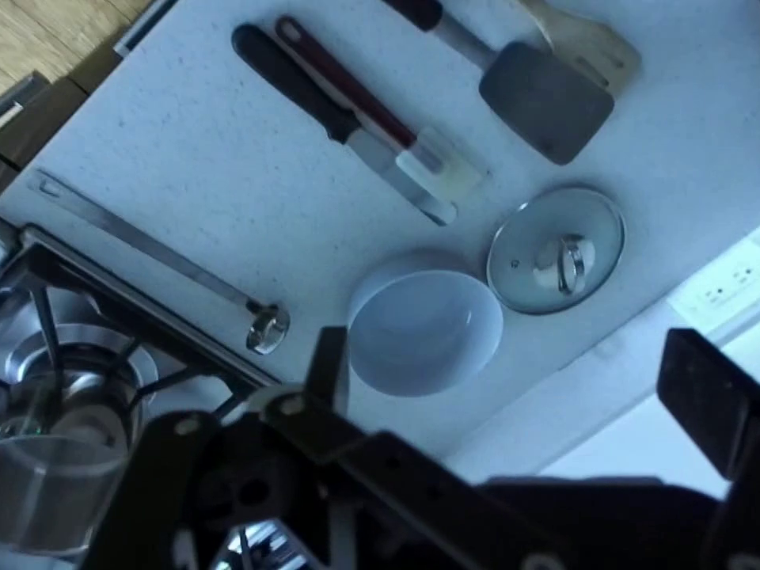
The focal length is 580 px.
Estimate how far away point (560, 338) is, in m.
0.759
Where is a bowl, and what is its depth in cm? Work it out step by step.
Pixel: (425, 321)
Edges: (349, 324), (503, 324)
Size in the image = 503 - 349 = 154 px
Real size ≈ 16.9 cm
Depth = focal length × real size / size in the image = 580 × 16.9 / 154 = 63.6 cm
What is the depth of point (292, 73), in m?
0.500
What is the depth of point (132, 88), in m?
0.496
